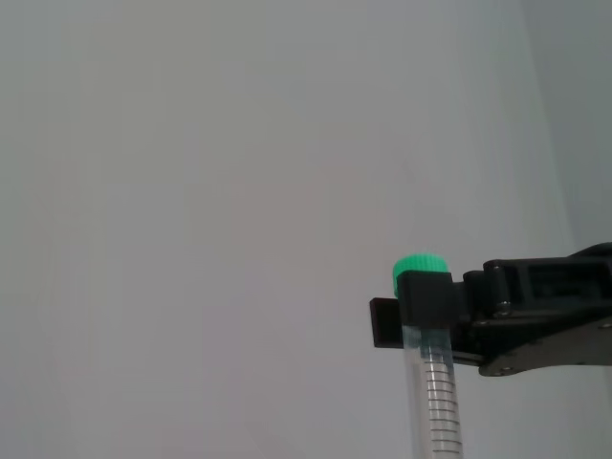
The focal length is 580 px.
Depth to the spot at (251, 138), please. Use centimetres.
48.2

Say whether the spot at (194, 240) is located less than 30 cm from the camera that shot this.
No

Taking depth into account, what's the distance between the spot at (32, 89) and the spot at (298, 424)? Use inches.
12.4

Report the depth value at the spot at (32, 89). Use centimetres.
42.9

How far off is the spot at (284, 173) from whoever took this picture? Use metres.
0.485

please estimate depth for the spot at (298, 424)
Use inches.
17.1

